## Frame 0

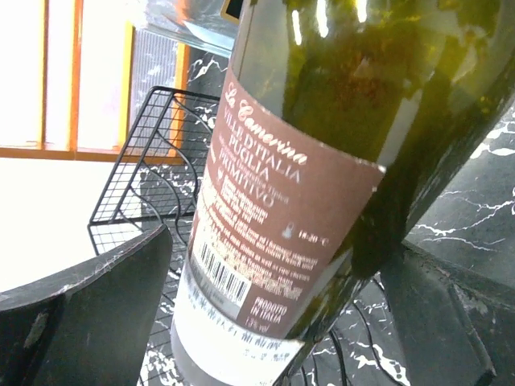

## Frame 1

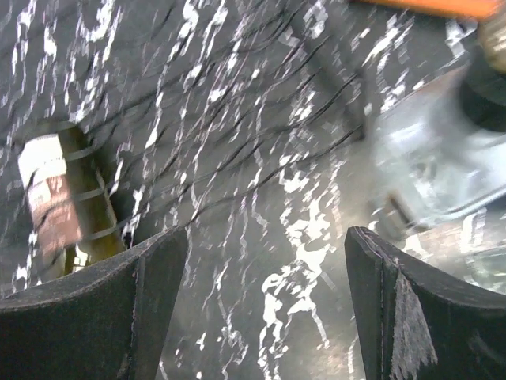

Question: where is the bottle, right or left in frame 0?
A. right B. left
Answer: A

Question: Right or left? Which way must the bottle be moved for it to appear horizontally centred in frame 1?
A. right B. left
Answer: A

